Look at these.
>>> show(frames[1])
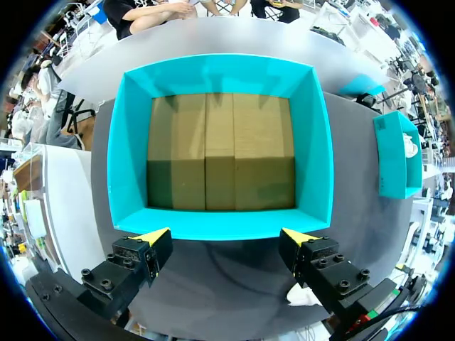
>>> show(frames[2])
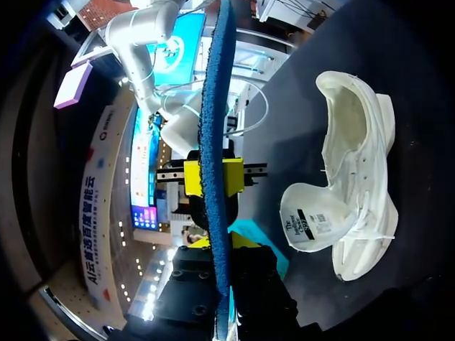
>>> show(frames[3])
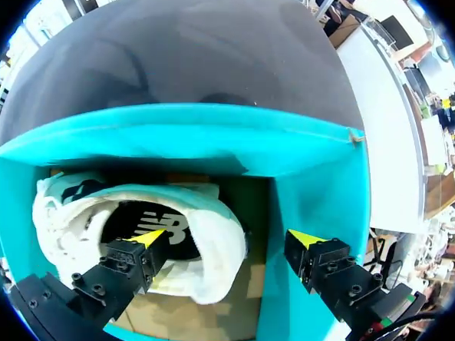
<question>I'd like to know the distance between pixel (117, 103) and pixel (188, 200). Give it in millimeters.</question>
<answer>202</answer>
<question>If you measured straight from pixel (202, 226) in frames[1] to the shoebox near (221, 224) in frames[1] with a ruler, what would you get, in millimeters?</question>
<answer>32</answer>
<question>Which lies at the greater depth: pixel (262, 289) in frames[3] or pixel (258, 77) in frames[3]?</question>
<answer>pixel (258, 77) in frames[3]</answer>
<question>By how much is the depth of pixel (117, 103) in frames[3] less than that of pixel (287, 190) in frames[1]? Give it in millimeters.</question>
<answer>148</answer>
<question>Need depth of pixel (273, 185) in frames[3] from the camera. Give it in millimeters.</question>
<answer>177</answer>
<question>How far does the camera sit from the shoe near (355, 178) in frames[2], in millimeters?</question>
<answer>147</answer>
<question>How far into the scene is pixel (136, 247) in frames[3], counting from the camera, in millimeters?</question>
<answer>69</answer>
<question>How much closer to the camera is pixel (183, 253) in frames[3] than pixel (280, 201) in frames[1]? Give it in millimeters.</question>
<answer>205</answer>
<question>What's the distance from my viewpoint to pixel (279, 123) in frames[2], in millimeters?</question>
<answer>489</answer>
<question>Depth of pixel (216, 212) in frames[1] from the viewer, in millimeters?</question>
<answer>321</answer>
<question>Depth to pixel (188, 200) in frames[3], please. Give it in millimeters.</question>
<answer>97</answer>
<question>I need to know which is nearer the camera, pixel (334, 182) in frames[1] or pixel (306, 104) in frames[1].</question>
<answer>pixel (306, 104) in frames[1]</answer>
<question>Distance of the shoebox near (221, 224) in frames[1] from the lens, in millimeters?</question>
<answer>249</answer>
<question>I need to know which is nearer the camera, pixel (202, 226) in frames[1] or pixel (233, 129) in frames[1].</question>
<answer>pixel (202, 226) in frames[1]</answer>
